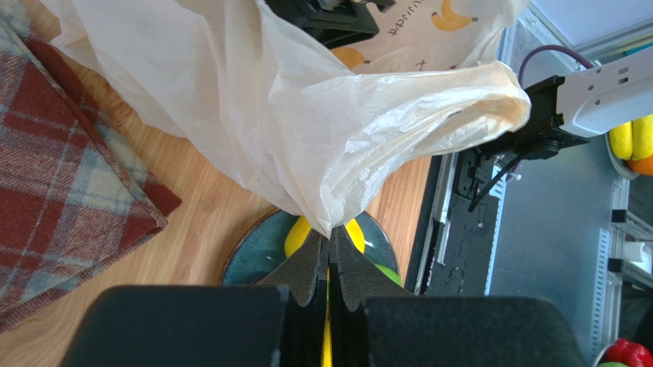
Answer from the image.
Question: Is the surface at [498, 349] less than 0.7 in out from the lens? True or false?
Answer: False.

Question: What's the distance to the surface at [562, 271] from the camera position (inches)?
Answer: I'd say 24.1 in.

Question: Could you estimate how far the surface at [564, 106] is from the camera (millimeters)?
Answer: The surface at [564, 106] sits about 360 mm away.

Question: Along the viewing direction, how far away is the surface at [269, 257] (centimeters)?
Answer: The depth is 32.6 cm.

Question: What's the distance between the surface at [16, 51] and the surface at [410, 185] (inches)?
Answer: They're about 15.7 in apart.

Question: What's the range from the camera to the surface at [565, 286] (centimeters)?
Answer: Its depth is about 61.4 cm.

